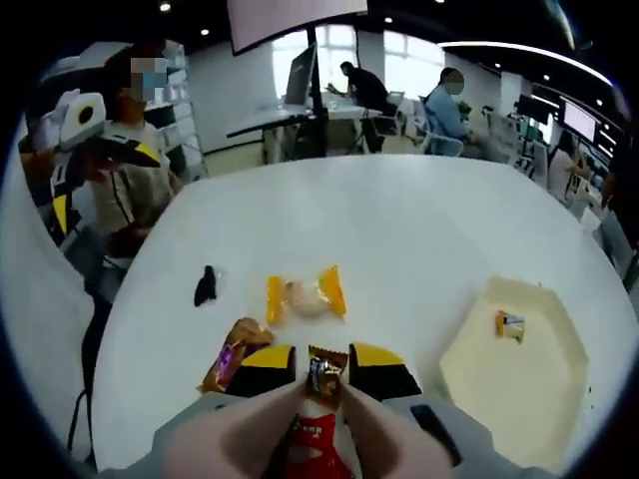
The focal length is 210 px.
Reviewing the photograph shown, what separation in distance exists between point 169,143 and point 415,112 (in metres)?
4.348

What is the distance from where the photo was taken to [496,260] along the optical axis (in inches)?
8.47

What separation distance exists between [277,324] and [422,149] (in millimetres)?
1913

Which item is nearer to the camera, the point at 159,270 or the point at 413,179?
the point at 159,270

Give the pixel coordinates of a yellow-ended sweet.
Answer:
(305, 296)

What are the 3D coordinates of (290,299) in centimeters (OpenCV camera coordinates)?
(-2.9, 4.7, 18.2)

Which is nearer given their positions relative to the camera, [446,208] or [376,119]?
[446,208]

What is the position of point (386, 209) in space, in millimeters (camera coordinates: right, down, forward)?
(97, -59, 311)

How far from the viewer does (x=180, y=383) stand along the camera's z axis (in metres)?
0.126

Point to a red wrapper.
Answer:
[315, 444]

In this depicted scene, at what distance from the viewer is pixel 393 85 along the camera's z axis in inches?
134.43

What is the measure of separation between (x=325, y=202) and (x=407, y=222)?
13.1cm

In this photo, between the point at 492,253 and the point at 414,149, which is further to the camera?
the point at 414,149

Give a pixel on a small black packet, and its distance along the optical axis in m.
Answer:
[206,285], 0.202 m

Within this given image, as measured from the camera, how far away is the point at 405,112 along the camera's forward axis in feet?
11.494

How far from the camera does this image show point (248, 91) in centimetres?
312.3

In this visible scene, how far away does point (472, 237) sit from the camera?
0.253 m

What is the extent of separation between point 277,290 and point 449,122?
5.673 ft

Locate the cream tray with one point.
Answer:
[544, 384]

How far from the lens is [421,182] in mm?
388

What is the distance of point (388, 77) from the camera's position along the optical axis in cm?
329.6

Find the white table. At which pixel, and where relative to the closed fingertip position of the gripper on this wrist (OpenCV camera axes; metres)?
[399,230], offset (0.092, -0.079, 0.144)

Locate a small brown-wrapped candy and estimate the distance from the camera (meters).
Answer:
[324,377], 0.099 meters
